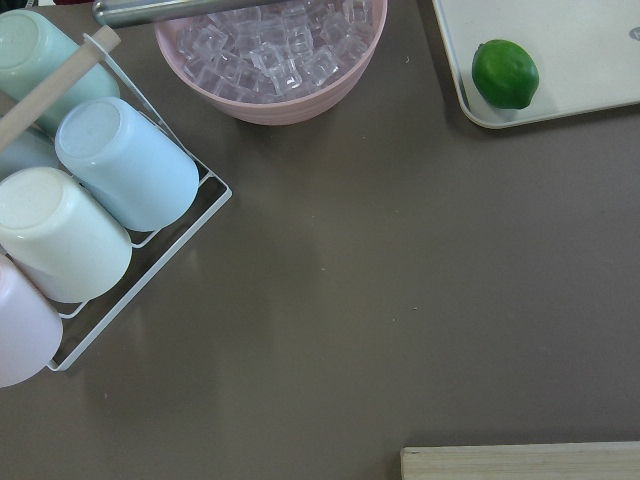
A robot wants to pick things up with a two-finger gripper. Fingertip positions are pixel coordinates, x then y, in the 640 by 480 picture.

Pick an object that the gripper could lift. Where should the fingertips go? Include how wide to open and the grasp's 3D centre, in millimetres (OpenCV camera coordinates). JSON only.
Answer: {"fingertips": [[455, 86], [544, 77]], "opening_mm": 85, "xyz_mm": [174, -156, 450]}

